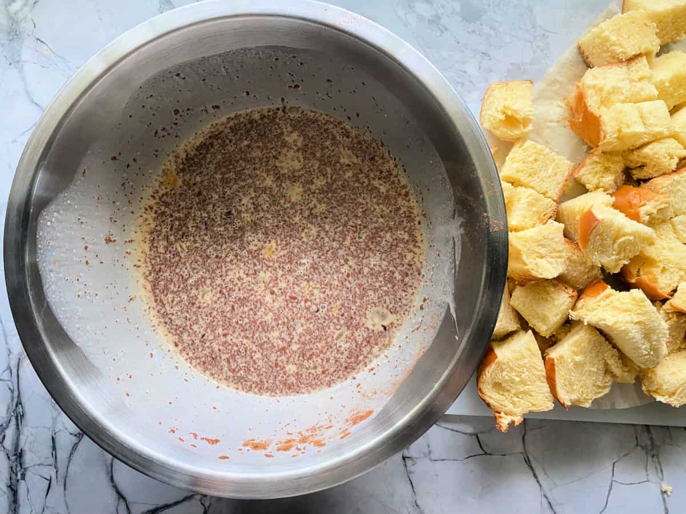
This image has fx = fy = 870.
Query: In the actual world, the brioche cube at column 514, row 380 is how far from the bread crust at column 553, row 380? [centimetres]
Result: 2.2
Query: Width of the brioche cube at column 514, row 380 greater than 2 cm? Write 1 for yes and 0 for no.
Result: 1
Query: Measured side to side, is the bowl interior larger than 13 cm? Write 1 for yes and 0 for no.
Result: 1
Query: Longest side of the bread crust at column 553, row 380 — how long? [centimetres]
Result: 3.1
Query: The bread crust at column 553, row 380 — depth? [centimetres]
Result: 47.9
